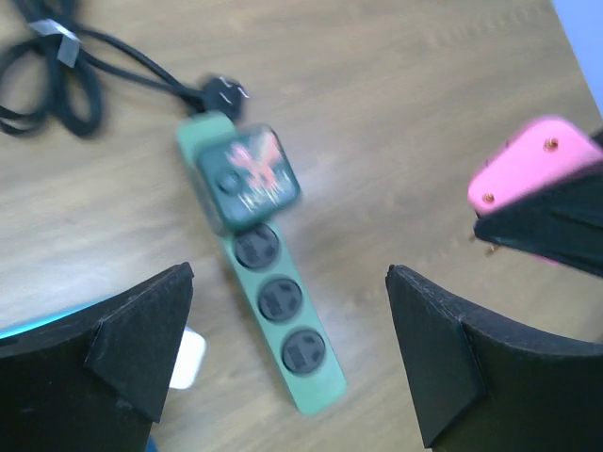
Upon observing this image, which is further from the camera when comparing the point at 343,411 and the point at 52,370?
the point at 343,411

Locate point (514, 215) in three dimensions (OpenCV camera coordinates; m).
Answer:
(0.100, -0.008, 0.173)

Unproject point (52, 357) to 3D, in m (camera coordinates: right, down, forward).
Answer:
(-0.047, 0.024, 0.068)

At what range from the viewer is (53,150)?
27.2 centimetres

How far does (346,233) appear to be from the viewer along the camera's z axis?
0.344 m

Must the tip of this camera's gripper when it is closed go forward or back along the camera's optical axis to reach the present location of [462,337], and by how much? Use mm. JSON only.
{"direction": "back", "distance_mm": 67}

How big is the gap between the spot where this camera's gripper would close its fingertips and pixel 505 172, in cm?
11.3

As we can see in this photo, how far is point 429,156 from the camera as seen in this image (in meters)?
0.388

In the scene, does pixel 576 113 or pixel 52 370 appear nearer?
pixel 52 370

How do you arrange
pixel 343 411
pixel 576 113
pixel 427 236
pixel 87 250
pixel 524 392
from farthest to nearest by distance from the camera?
pixel 576 113 > pixel 427 236 > pixel 343 411 > pixel 87 250 > pixel 524 392

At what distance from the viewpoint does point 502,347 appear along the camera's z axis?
2.62 inches

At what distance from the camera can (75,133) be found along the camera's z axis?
0.275m

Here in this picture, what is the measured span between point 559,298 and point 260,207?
0.389 metres

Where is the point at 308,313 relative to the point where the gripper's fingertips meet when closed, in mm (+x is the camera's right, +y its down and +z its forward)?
(9, 49, 143)

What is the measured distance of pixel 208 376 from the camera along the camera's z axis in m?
0.288

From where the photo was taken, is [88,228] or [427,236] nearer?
[88,228]

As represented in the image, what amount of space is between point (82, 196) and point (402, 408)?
0.328 metres

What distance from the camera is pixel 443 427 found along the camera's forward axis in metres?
0.094

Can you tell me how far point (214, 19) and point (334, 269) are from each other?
25.1 centimetres

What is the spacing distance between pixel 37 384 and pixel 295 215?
0.272 meters

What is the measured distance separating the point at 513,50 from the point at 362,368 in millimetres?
425

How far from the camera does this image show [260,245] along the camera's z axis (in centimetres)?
28.6

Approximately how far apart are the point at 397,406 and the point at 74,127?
35.8cm

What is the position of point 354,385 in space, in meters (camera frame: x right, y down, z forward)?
(0.045, 0.138, 0.327)

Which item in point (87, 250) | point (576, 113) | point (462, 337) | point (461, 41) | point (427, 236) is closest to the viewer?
point (462, 337)

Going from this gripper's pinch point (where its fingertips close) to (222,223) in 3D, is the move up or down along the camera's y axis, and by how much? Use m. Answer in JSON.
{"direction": "up", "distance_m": 0.021}

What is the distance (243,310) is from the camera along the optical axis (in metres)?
0.304
